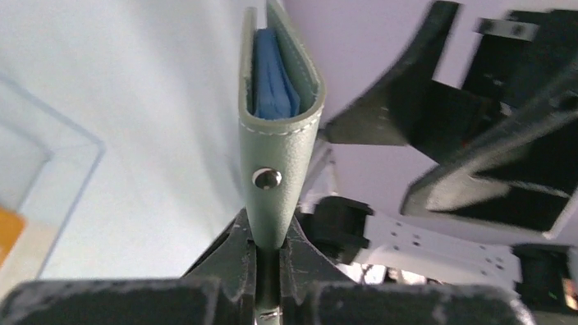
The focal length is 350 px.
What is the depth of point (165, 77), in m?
0.379
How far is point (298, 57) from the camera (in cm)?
9.2
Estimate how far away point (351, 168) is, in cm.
79.7
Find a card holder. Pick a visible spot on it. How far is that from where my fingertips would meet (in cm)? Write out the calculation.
Where the fingertips would meet: pixel (271, 219), depth ≈ 14.9 cm
Card holder: pixel (276, 139), depth ≈ 7.8 cm
Ahead = object depth − fingertip depth = 7.8 − 14.9 = -7.1 cm
Right of the fingertips ≈ 0.2 cm
Down from the fingertips ≈ -2.7 cm
Total distance = √(ahead² + right² + down²) = √((-7.1)² + 0.2² + (-2.7)²) = 7.6 cm
